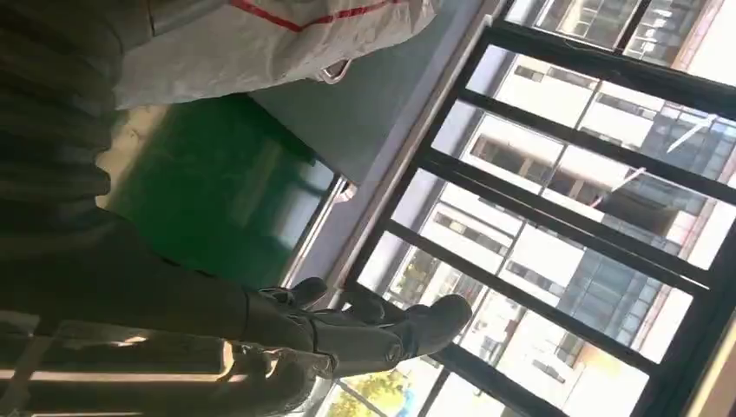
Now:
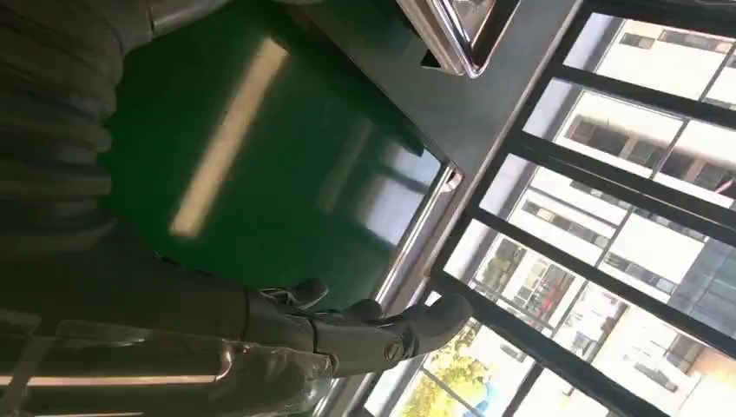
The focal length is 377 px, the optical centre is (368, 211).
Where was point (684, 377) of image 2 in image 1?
[570, 371]
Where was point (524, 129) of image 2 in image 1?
[433, 146]
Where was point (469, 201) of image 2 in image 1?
[382, 214]
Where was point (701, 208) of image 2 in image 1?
[578, 221]
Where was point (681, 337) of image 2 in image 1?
[568, 335]
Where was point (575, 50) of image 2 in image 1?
[476, 77]
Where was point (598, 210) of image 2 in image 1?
[500, 223]
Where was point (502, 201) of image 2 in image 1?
[414, 215]
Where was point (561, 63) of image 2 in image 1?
[464, 87]
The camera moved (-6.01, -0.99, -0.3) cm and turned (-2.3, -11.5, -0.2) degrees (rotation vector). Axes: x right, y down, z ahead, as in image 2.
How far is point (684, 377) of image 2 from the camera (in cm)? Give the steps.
Match in image 1: (570, 371)
Lens distortion: small
Corrected for the turn = (570, 371) rotated by (2.3, 11.5, 0.2) degrees = (675, 376)
Shift in x = 675 - 684 = -9 px, too small to triangulate
Estimated depth: about 215.9 cm
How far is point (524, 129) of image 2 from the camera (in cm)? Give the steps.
Match in image 1: (433, 146)
Lens distortion: small
Corrected for the turn = (433, 146) rotated by (2.3, 11.5, 0.2) degrees = (516, 126)
Shift in x = 516 - 524 = -8 px, too small to triangulate
Estimated depth: about 269.6 cm
